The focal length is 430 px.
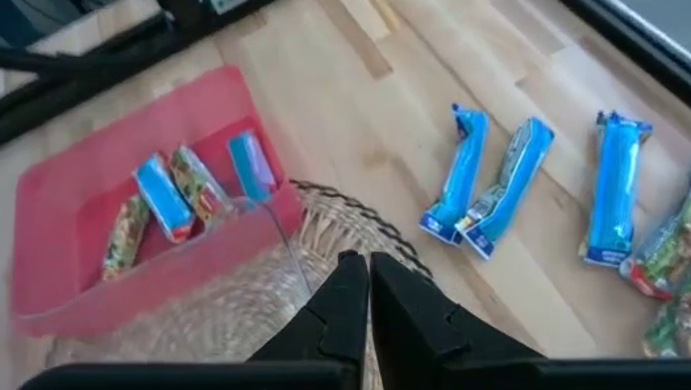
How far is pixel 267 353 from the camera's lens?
0.196ft

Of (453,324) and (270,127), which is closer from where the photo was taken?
(453,324)

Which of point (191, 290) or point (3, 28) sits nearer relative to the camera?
point (191, 290)

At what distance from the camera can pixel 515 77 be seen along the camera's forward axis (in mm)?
423

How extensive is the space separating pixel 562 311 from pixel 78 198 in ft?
1.600

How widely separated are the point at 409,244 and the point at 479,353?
1.001 feet

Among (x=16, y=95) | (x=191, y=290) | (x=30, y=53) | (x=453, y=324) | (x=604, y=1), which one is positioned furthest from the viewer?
(x=16, y=95)

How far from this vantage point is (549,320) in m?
0.316

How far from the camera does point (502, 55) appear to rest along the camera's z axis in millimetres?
438

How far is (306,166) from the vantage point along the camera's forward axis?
0.430 meters

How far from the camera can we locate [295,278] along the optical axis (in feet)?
1.220

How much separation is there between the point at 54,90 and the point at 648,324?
0.692 m

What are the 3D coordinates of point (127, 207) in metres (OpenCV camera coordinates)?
(-0.214, 0.012, 0.411)

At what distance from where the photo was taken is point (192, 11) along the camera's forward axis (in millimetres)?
534

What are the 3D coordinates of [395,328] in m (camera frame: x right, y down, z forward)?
(0.009, 0.025, 0.080)

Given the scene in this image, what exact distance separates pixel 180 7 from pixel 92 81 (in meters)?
0.151

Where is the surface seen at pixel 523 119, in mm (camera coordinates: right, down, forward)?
(163, -70, 399)

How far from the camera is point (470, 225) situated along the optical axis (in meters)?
0.339

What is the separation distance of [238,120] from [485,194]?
27.2 cm

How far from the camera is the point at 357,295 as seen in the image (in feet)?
0.259

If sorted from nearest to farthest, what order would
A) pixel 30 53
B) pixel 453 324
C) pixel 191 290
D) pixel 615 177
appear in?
pixel 453 324
pixel 615 177
pixel 191 290
pixel 30 53

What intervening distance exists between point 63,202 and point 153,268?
20.8 cm

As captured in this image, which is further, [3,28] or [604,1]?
[3,28]
